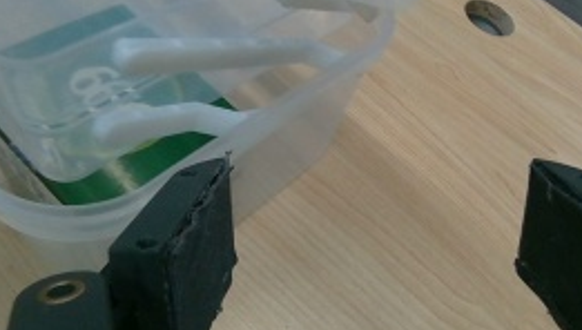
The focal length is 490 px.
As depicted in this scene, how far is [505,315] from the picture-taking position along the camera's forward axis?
262 millimetres

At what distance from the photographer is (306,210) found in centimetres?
27.5

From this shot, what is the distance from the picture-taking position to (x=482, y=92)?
1.184 feet

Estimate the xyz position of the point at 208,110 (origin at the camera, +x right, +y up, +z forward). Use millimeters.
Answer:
(-29, 20, 176)

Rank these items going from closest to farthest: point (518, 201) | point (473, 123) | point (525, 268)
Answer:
1. point (525, 268)
2. point (518, 201)
3. point (473, 123)

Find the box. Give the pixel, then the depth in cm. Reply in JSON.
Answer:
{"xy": [90, 61], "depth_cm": 20.4}

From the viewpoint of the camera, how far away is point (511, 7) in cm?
43.4

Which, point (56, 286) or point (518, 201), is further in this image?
point (518, 201)

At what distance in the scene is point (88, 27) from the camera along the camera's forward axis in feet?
0.706

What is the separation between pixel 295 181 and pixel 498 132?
0.532 feet

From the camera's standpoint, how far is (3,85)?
0.192m

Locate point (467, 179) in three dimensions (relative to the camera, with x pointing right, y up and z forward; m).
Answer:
(0.117, -0.010, 0.310)

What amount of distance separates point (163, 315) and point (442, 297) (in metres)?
0.222

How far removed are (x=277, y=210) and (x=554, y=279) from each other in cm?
19.5

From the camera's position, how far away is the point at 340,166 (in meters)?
0.297

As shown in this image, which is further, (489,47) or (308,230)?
(489,47)

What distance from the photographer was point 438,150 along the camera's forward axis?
0.319 m

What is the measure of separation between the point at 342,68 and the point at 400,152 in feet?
0.408
